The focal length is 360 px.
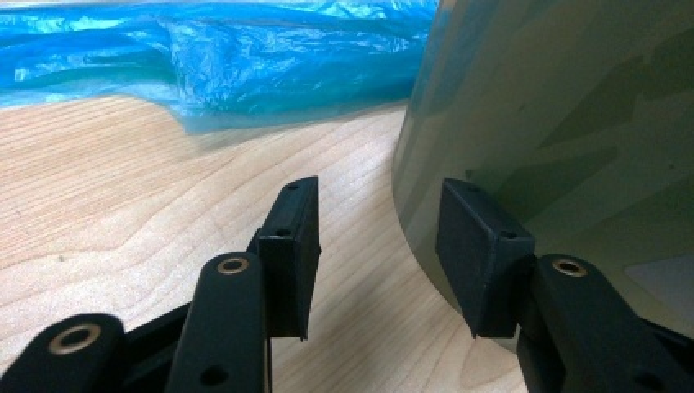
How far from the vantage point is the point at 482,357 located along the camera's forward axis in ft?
0.454

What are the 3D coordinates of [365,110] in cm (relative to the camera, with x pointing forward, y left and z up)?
(19.1, -1.0, 4.6)

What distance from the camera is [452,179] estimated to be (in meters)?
0.101

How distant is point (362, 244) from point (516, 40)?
97 millimetres

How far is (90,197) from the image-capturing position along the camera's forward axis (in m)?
0.145

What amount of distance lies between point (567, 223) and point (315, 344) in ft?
0.308

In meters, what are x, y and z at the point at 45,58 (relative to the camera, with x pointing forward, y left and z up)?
(0.172, 0.147, 0.068)

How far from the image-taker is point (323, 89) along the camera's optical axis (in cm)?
19.1

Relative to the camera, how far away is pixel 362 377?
0.422 ft

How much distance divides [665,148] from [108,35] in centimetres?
23.0

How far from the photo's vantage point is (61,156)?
15.1 centimetres

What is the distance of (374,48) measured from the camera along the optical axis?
20.7cm

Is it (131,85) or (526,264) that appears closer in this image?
(526,264)

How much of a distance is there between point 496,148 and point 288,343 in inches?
3.84

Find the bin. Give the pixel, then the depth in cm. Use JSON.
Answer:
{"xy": [573, 123], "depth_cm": 7.9}

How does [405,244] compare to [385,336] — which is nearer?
[385,336]

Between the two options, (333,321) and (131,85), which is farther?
(131,85)

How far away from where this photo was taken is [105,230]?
139 millimetres
